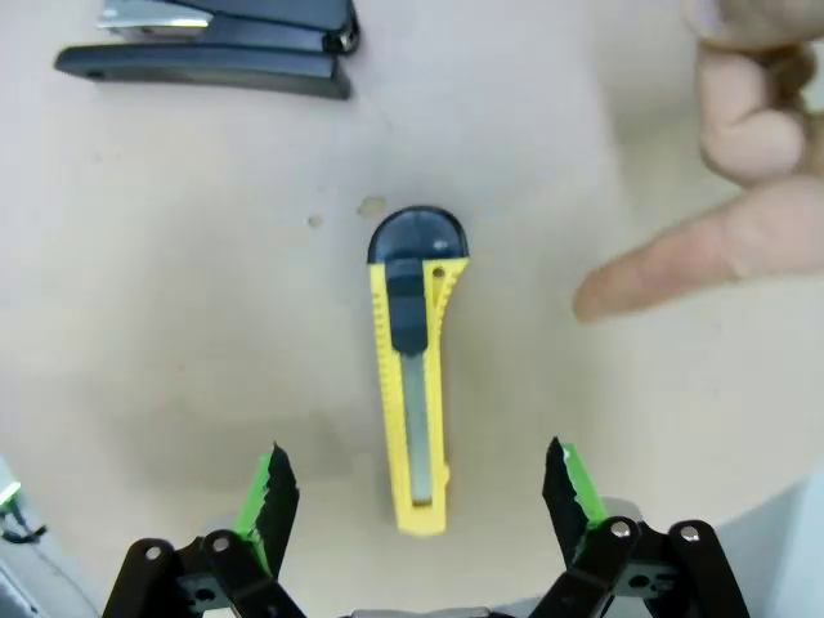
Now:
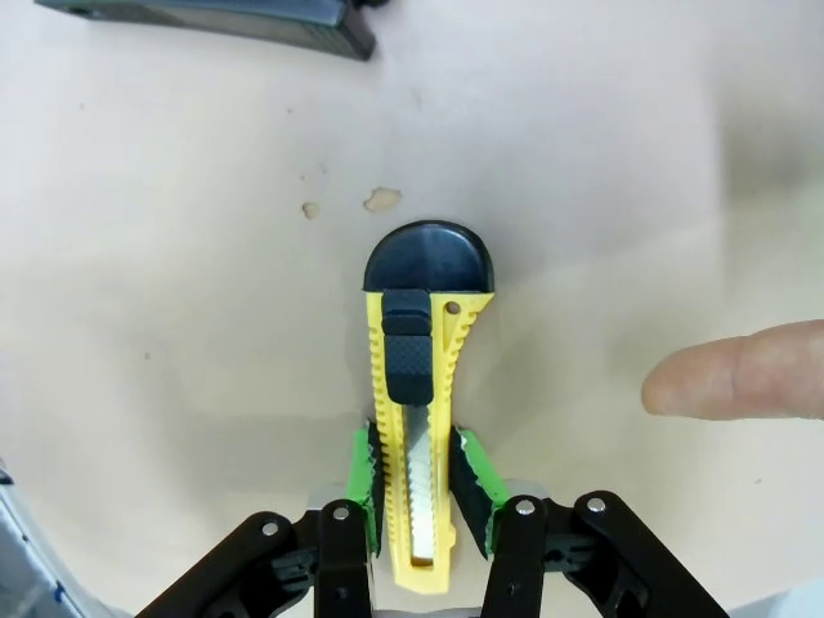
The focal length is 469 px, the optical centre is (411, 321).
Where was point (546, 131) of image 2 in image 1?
[489, 136]
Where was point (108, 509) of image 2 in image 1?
[151, 524]
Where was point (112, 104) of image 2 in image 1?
[130, 154]
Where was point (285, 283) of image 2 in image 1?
[301, 283]
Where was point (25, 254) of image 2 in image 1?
[53, 296]
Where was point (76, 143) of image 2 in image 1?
[98, 191]
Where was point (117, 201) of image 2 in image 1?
[144, 236]
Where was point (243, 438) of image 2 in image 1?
[277, 423]
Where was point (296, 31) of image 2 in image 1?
[293, 82]
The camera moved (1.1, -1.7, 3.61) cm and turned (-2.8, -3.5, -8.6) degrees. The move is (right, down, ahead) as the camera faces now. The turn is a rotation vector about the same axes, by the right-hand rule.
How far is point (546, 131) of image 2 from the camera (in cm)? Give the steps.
Match in image 1: (489, 136)
Lens distortion: too large to triangulate
Estimated depth ≈ 11.9 cm
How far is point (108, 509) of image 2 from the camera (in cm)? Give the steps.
Match in image 1: (151, 524)
Lens distortion: too large to triangulate
Estimated depth ≈ 19.3 cm
